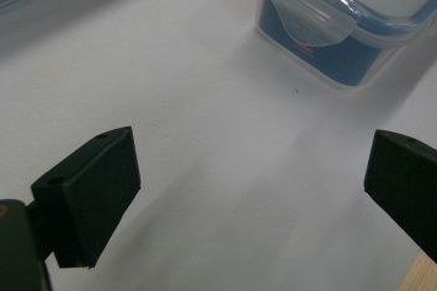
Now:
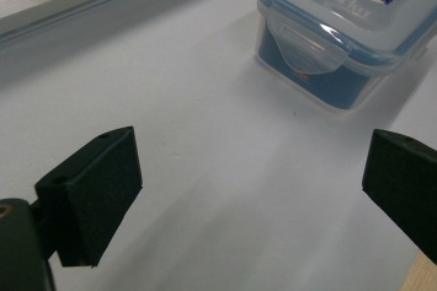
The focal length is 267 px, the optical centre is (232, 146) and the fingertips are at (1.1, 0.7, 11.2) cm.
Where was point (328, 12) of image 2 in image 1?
out of view
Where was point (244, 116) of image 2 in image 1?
[241, 94]
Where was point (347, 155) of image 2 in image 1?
[351, 137]
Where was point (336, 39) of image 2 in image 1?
[344, 6]
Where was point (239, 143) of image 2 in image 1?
[235, 123]
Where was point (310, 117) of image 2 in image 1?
[314, 94]
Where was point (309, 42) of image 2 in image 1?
[313, 9]
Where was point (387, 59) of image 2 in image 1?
[403, 27]
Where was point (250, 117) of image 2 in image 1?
[248, 95]
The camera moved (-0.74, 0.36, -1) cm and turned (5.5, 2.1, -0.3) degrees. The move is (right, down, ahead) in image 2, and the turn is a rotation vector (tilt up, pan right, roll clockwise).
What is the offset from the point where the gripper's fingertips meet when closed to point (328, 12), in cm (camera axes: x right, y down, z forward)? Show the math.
In image 1: out of view, so can't triangulate
Estimated depth ≈ 13.8 cm
Right of the camera = (x − centre x) × depth / focal length = (328 − 232) × 13.8 / 267 = 5.0 cm
Down from the camera = (y − centre y) × depth / focal length = (12 − 146) × 13.8 / 267 = -6.9 cm
From the fingertips = (right, down, depth) − fingertips = (5.0, -6.9, 13.8) − (1.1, 0.7, 11.2) = (3.9, -7.6, 2.6) cm
Between the fingers? no
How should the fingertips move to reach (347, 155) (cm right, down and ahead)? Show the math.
In image 1: (351, 137)
Lens distortion: small
Without the rotation = (351, 137) rotated by (-5.5, -2.1, 0.3) degrees = (340, 163)
Shift in y = 163 − 155 = 8 px, too small to triangulate
Estimated depth ≈ 15.5 cm
Right of the camera = (x − centre x) × depth / focal length = (347 − 232) × 15.5 / 267 = 6.7 cm
Down from the camera = (y − centre y) × depth / focal length = (155 − 146) × 15.5 / 267 = 0.5 cm
From the fingertips = (right, down, depth) − fingertips = (6.7, 0.5, 15.5) − (1.1, 0.7, 11.2) = (5.6, -0.2, 4.3) cm
Between the fingers? no
